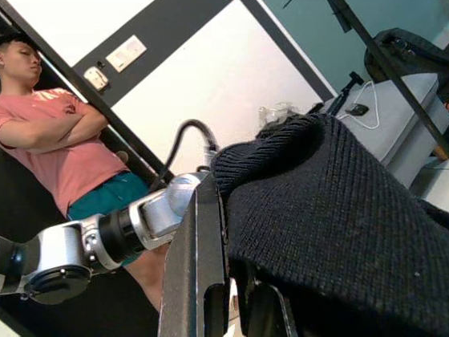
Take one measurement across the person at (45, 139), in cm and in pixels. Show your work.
Physical span ≈ 32.9 cm
Edge pixels: (21, 163), (83, 102)
Span in pixels = √((83 − 21)² + (163 − 102)²) = 87 px
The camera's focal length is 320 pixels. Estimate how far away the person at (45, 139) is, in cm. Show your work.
Depth = focal length × physical span / span in pixels = 320 × 32.9 / 87 = 121.0 cm
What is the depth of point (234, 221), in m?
0.072
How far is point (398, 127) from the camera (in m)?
1.010
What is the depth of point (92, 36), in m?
1.326
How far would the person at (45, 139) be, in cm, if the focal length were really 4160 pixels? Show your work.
Depth = focal length × physical span / span in pixels = 4160 × 32.9 / 87 = 1573.1 cm
